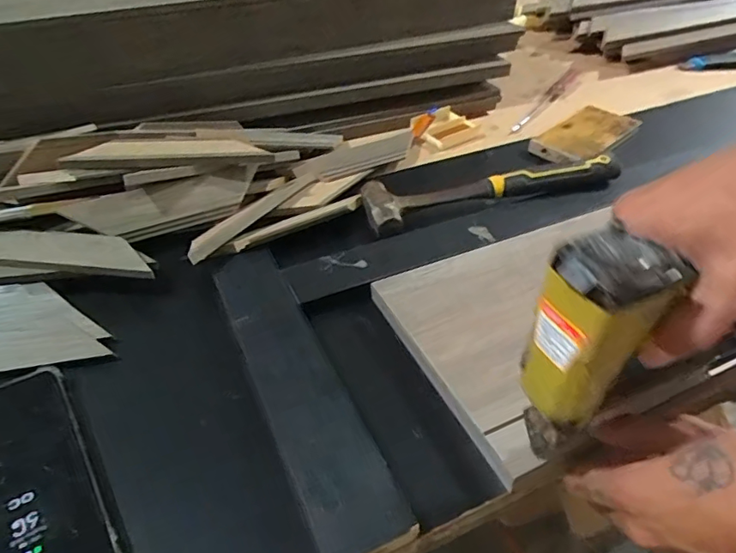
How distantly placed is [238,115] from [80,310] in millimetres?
295

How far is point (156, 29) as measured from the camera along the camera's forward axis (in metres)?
0.53

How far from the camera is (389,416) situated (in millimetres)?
361

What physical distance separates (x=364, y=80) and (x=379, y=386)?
0.43m

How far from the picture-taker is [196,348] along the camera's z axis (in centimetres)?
41.2

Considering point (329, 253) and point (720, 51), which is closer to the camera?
point (329, 253)

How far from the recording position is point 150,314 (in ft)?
1.44

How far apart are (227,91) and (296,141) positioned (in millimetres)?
96

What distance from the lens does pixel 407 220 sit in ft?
1.68

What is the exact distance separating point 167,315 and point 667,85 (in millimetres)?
827

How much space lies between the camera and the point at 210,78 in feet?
1.91

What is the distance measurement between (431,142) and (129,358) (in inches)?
17.39

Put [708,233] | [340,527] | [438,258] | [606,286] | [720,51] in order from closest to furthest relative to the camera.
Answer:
[606,286], [708,233], [340,527], [438,258], [720,51]

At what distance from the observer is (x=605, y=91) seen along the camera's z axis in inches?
31.64

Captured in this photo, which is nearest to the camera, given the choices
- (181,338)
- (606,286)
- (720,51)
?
(606,286)

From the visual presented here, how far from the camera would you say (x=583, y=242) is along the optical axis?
0.23 metres

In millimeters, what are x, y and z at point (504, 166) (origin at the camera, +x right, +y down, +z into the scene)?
(173, -139, 658)

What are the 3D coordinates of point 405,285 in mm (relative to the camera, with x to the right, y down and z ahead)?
(32, 8, 442)

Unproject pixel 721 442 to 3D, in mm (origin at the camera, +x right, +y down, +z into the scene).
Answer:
(187, 88, 276)

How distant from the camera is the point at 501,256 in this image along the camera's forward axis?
476mm

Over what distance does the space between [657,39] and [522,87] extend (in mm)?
287

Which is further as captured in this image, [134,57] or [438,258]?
[134,57]

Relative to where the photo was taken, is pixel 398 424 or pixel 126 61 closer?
pixel 398 424
